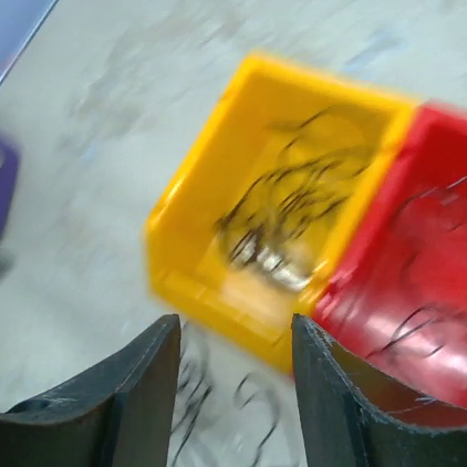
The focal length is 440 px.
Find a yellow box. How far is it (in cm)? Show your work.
Position in the image: (282, 116)
Edges: (204, 324), (326, 76)
Size in pixels = √((326 - 204)² + (324 - 76)²) = 276 px
Physical size ≈ 18.0 cm
Distance = focal length × physical size / size in pixels = 440 × 18.0 / 276 = 28.7 cm
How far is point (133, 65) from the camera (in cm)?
42.1
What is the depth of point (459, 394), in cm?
27.6
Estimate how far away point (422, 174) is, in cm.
28.7
